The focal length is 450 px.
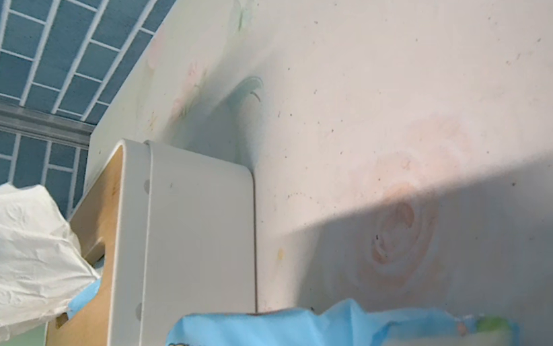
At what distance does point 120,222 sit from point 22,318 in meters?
0.11

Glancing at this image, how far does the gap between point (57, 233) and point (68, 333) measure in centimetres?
6.7

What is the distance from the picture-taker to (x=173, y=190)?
0.862 ft

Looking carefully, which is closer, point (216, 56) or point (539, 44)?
point (539, 44)

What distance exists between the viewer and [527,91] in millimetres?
136

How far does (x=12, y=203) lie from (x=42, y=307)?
6.1 cm

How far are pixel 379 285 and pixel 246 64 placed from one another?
204 mm

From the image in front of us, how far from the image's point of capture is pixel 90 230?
30.3 centimetres

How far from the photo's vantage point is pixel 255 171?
29.4 cm

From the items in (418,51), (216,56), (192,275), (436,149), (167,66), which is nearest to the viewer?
(436,149)

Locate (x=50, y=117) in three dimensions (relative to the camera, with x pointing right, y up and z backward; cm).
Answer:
(-36.2, 8.2, -87.5)

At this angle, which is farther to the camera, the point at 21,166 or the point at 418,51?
the point at 21,166

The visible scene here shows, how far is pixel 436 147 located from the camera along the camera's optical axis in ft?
0.54

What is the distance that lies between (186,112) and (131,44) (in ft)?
0.96

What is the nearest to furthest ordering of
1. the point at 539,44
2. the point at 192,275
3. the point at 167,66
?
1. the point at 539,44
2. the point at 192,275
3. the point at 167,66

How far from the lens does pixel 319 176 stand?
22.9cm

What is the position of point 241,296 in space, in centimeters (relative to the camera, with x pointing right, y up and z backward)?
(-1.7, -6.4, -25.6)

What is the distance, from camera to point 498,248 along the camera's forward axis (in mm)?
133

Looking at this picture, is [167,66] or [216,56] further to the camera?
[167,66]

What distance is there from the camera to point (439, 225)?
0.16 metres

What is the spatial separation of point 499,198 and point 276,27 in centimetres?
20.8

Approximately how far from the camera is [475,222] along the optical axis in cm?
14.3

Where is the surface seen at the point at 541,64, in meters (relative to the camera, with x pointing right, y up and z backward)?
(0.086, 0.033, -0.134)
